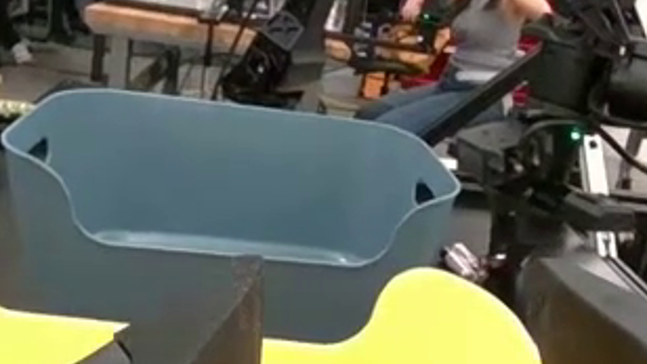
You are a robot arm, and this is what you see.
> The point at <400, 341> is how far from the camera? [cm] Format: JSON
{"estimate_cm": 32.3}
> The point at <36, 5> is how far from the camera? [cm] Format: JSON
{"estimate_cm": 473.0}
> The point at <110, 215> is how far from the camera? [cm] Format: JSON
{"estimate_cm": 58.0}
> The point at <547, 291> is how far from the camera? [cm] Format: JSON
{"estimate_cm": 9.9}
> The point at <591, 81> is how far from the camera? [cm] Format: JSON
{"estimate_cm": 56.3}
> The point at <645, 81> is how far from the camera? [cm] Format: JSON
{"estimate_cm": 53.3}
